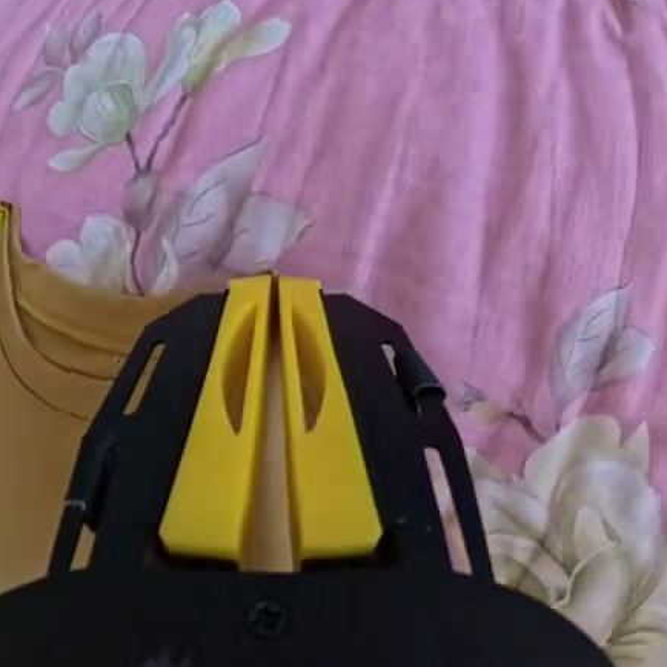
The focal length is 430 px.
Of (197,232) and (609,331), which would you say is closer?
(609,331)

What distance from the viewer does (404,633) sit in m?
0.048

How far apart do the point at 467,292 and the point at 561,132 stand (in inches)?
2.93

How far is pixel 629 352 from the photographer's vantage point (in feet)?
0.461

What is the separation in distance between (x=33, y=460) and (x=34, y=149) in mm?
185

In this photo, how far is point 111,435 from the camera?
0.232ft

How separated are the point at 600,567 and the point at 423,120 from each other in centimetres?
18.8

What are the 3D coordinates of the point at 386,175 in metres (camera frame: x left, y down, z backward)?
(-0.022, -0.060, -0.159)

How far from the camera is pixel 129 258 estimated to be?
0.617ft

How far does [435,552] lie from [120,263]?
18.6 centimetres

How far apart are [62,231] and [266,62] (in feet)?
0.459

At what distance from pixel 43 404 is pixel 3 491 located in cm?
6.5

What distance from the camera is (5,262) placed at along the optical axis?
0.639 feet

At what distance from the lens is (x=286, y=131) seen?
0.170 meters

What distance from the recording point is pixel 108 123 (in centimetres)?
19.4

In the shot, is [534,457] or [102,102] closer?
[534,457]

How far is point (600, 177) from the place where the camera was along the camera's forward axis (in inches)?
5.62

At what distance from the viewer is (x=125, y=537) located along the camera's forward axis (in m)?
0.058

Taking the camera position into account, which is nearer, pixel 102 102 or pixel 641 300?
pixel 641 300

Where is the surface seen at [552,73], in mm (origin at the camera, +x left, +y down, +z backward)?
(-95, -103, -146)

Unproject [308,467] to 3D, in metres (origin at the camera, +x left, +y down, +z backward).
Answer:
(0.004, 0.023, -0.072)
